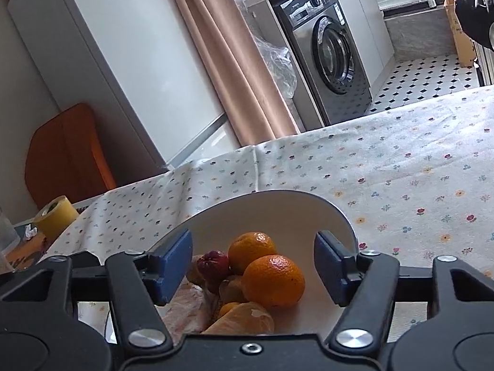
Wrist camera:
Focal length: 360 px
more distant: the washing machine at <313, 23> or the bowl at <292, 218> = The washing machine.
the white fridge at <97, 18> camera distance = 927 mm.
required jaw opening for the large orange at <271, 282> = 42 mm.
